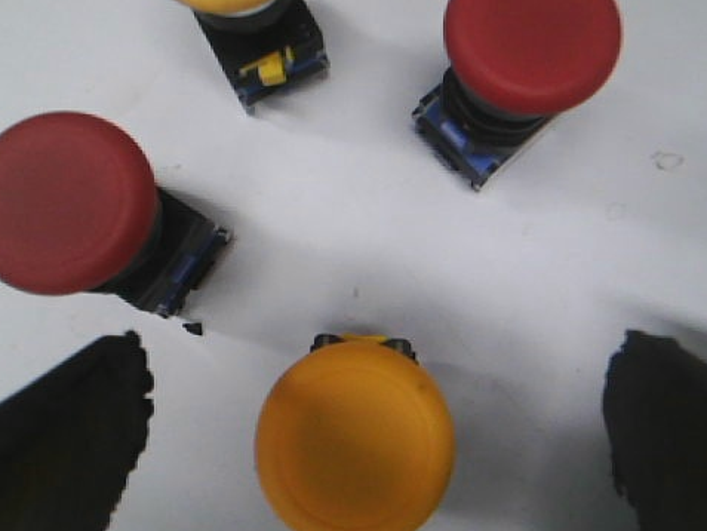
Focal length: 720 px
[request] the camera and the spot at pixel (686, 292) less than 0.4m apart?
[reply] Yep.
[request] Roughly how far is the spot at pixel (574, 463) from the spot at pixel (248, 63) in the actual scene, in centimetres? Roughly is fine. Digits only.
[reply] 15
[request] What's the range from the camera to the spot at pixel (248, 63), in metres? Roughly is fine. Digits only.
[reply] 0.19
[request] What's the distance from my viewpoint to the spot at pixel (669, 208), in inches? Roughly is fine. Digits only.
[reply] 9
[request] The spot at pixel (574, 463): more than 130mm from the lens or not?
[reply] Yep.
